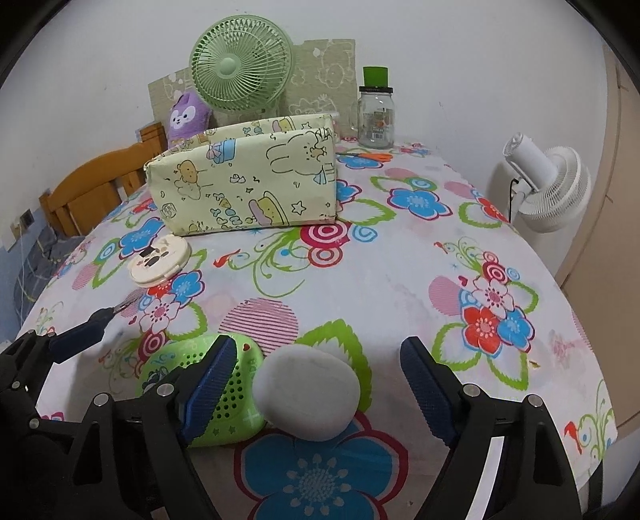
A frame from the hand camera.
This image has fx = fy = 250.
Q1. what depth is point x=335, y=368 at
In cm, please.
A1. Roughly 11.5 cm.

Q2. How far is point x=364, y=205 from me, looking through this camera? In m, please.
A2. I'd estimate 0.273 m.

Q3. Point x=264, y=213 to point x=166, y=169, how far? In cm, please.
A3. Roughly 11.2 cm in a straight line.

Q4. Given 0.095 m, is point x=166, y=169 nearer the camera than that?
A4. No.

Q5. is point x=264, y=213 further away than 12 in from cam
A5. No.

